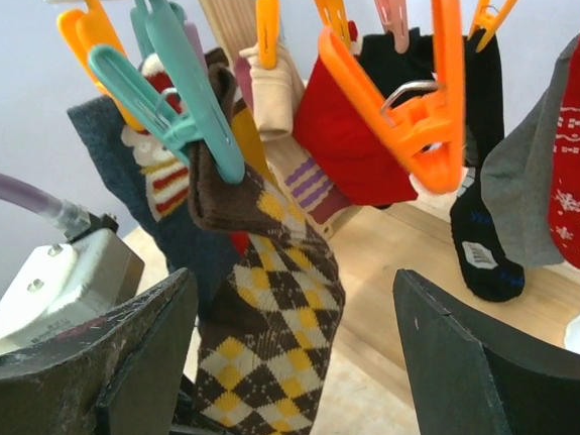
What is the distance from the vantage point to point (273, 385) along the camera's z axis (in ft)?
0.841

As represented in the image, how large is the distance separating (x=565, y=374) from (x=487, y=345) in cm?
2.1

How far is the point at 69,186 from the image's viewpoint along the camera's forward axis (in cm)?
74.4

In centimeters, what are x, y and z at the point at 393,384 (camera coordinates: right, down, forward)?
(11.9, 19.1, 49.4)

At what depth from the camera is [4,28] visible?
0.598 metres

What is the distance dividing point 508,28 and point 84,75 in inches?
24.70

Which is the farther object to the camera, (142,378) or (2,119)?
(2,119)

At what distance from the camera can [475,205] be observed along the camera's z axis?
0.437 meters

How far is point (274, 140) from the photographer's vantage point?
408mm

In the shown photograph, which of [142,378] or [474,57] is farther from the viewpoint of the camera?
[474,57]

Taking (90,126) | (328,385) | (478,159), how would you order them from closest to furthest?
(90,126) < (478,159) < (328,385)

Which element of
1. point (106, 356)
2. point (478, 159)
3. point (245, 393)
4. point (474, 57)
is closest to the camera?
point (106, 356)

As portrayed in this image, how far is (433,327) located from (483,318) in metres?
0.013

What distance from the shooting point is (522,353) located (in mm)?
75

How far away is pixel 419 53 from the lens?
0.368 meters

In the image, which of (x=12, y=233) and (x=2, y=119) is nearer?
(x=2, y=119)

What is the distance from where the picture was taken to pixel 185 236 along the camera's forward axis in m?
0.256

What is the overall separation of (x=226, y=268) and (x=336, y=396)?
0.332 metres

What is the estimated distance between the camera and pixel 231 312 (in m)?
0.263

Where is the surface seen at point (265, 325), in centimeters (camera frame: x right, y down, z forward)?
(-1.4, 6.4, 26.0)

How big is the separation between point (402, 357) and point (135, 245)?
0.506 metres

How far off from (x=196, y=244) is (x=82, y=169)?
57.9 cm

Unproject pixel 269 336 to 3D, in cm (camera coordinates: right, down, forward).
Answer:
(-1.2, 7.0, 25.9)
